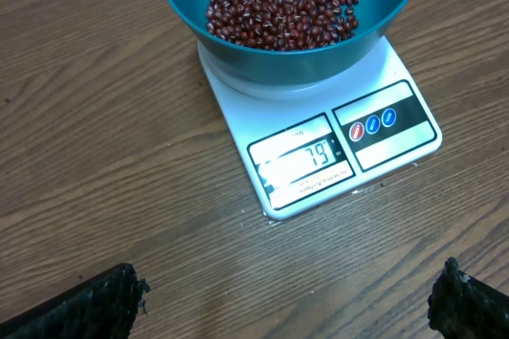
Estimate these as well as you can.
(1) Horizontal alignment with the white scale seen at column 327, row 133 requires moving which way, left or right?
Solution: right
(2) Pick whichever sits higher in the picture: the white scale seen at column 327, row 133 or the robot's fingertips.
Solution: the white scale seen at column 327, row 133
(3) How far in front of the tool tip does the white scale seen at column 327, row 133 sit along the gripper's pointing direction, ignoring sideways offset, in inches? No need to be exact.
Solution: roughly 6 inches
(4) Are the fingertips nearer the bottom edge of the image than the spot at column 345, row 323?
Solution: no
